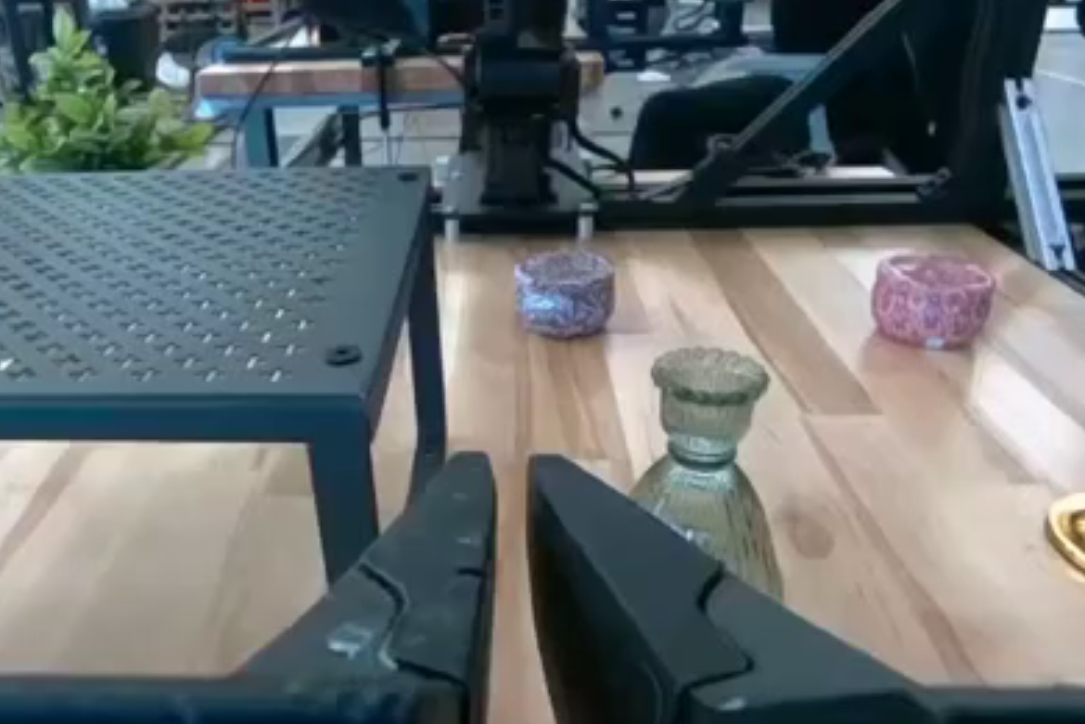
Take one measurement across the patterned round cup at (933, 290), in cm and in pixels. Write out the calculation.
True size ~ 5.7 cm
Opposite edges: (924, 347), (939, 256)
Size in the image = sqrt((939 - 924)**2 + (347 - 256)**2) = 92 px
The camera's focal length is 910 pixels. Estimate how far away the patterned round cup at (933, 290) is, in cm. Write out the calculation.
Depth = focal length * true size / size in the image = 910 * 5.7 / 92 = 56.4 cm
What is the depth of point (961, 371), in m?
0.508
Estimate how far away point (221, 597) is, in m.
0.356
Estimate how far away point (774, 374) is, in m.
0.513
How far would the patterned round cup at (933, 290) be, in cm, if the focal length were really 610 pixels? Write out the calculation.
Depth = focal length * true size / size in the image = 610 * 5.7 / 92 = 37.8 cm
